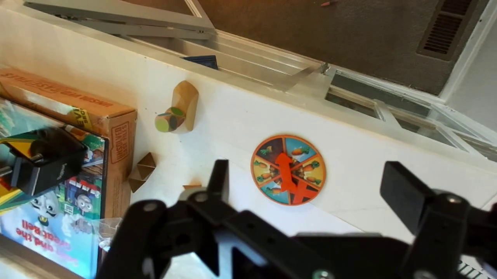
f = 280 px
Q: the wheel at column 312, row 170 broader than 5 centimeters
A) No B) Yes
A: B
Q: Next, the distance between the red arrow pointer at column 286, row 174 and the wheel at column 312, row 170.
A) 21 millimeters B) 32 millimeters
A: B
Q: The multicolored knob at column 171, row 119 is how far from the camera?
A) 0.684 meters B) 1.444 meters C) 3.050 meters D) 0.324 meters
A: D
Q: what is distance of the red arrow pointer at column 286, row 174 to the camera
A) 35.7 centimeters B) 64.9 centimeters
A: A
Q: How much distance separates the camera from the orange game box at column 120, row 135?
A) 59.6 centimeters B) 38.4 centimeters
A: B
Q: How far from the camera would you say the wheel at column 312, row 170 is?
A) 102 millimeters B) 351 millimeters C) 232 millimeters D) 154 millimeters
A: B
